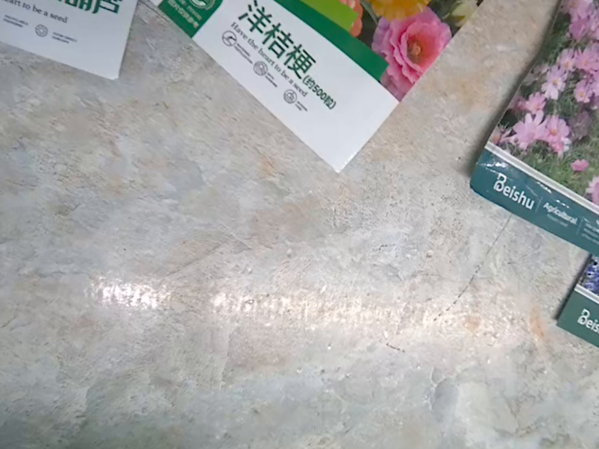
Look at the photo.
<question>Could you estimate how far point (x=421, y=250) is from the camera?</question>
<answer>approximately 0.258 metres</answer>
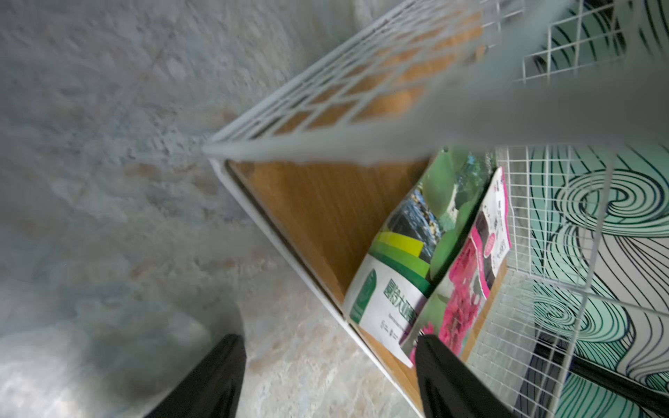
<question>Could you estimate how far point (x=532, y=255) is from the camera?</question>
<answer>approximately 0.467 metres</answer>
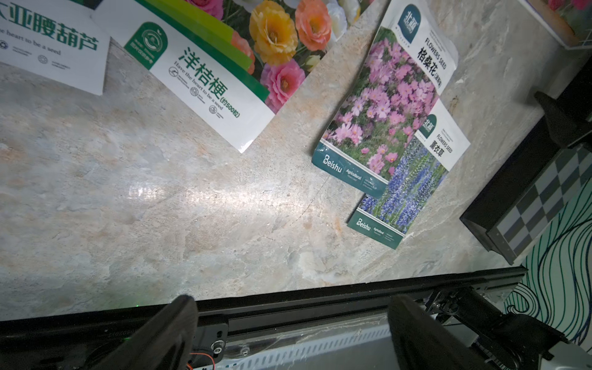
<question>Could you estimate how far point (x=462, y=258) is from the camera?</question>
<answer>approximately 0.416 metres</answer>
